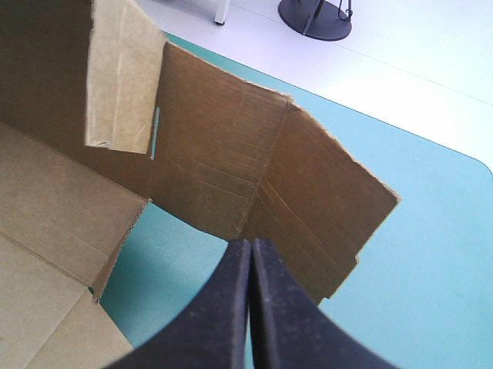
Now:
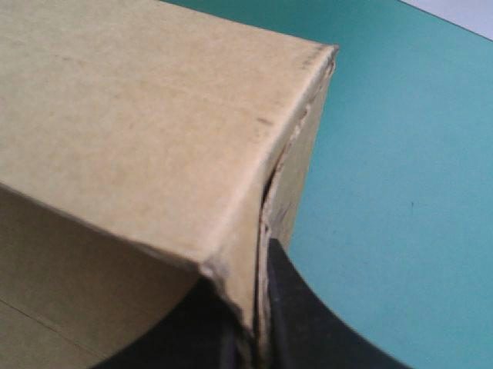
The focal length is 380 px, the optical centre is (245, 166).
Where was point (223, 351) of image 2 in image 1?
on the gripper
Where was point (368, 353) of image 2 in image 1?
on the gripper
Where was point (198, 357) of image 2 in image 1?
on the gripper
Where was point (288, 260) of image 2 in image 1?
on the gripper
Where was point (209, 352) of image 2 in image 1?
on the gripper
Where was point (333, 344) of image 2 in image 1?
on the gripper
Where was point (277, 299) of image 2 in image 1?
on the gripper
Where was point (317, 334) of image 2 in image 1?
on the gripper
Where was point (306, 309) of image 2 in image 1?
on the gripper
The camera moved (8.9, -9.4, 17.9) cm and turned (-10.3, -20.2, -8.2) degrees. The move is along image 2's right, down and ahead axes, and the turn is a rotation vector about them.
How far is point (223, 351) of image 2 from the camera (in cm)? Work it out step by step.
Same point in image 1: it moves with the camera, so can't triangulate
Depth ≈ 6.3 cm
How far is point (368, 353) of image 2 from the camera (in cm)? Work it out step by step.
Same point in image 1: it moves with the camera, so can't triangulate
Depth ≈ 6.4 cm
